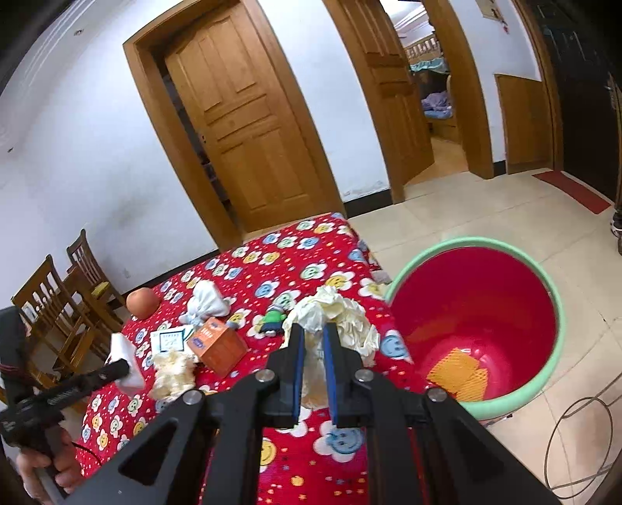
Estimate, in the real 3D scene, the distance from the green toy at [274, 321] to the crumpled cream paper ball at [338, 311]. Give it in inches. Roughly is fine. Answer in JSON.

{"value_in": 6}

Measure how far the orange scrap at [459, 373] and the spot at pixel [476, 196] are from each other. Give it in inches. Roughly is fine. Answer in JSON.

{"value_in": 59}

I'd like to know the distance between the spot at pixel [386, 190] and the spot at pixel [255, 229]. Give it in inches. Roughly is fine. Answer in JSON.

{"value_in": 45}

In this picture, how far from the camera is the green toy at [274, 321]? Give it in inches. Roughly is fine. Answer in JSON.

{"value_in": 11}

